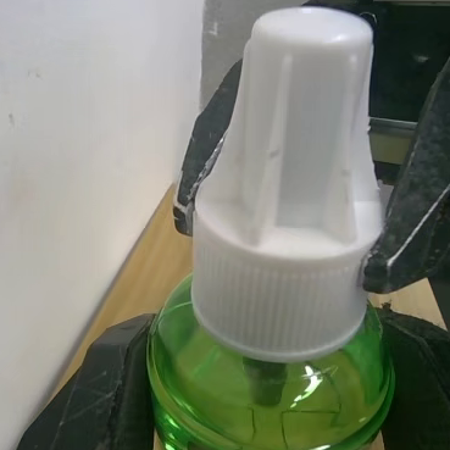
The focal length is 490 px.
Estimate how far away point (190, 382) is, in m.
0.072
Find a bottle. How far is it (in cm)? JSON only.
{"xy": [270, 371], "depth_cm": 6.8}
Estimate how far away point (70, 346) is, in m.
0.367
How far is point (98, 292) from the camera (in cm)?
41.0
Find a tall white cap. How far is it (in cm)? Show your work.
Position in the image: (289, 220)
Opposite edges: (204, 181), (377, 187)
Size in the image = √((377 − 204)² + (187 − 181)²) = 173 px
Real size ≈ 2.3 cm
Depth = focal length × real size ÷ size in the image = 490 × 2.3 ÷ 173 = 6.5 cm
